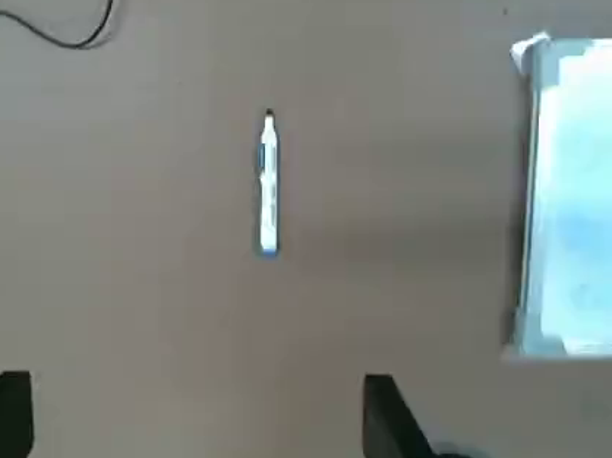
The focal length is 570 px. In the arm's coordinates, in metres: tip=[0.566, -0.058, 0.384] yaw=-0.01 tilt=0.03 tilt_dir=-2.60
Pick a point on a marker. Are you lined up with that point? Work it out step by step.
Marker: at (265, 190)
Going straight down, the gripper lands at: (240, 192)
Gap right in the picture: about 0.023 m
Gap up in the picture: about 0.002 m
Picture right, in the arm's axes = (cos(yaw), sin(yaw)) = (cos(-0.01), sin(-0.01)) = (1.000, -0.010)
Picture up, in the arm's axes = (-sin(yaw), cos(yaw)) = (0.010, 1.000)
Move = gap right * picture right + gap up * picture up = 0.023 * (1.000, -0.010) + 0.002 * (0.010, 1.000) = (0.023, 0.002) m
New position = tip + move = (0.566, -0.058) + (0.023, 0.002) = (0.589, -0.056) m
Distance to move = sqrt(0.023^2 + 0.002^2) = 0.023 m
Lined up (within 0.02 m)? 0.023 >= 0.02, so no
